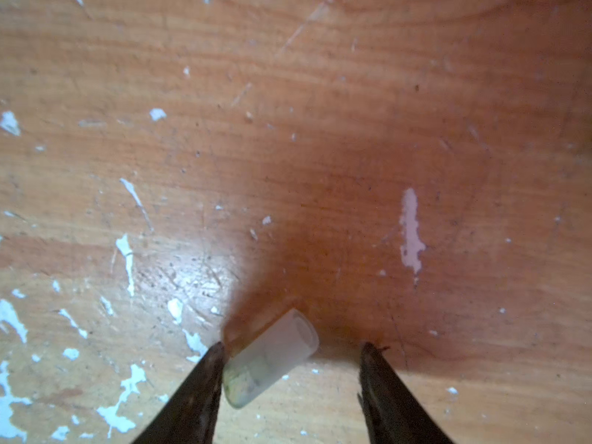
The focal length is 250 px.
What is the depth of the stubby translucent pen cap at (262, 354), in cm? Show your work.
Real size ≈ 1.5 cm
Edge pixels: (252, 342), (281, 376)
Apparent size = sqrt((281 - 252)^2 + (376 - 342)^2) = 45 px
Depth = focal length * real size / apparent size = 250 * 1.5 / 45 = 8.3 cm
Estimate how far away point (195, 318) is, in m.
0.097
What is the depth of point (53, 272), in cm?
9.5
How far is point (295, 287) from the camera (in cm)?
9.2
